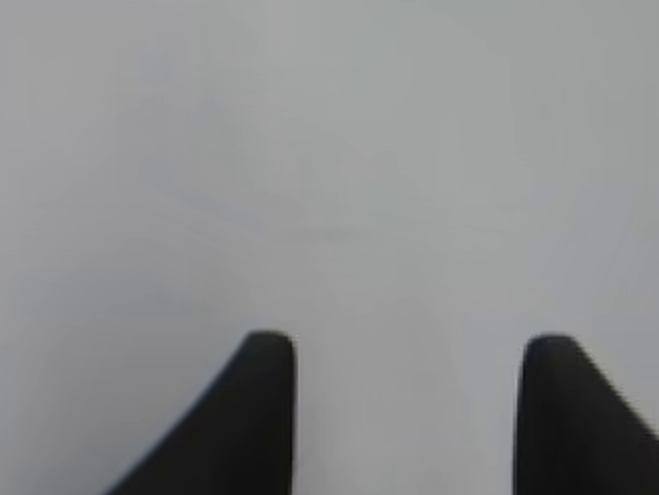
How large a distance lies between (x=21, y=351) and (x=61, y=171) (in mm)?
76

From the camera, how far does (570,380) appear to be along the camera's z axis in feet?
0.330

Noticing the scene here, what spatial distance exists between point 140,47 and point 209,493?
0.365 metres

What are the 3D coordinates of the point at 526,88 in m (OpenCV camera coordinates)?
(0.083, -0.066, 0.409)

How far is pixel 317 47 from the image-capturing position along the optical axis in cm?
42.5

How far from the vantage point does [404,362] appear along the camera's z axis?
0.341 metres

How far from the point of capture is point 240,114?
0.404 meters

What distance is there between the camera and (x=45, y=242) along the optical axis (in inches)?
14.62

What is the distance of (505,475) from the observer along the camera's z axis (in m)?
0.318

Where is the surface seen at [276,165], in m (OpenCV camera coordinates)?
(-0.021, -0.032, 0.389)

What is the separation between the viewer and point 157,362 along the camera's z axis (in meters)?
0.344

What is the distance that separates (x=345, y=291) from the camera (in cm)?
35.7

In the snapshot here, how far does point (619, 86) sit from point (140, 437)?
0.769 ft

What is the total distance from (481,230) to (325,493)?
112 millimetres

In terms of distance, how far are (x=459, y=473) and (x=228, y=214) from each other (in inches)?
5.02

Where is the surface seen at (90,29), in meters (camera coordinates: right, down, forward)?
(-0.104, -0.095, 0.433)

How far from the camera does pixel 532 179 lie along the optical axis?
0.382 m

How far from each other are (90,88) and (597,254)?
21.4 cm
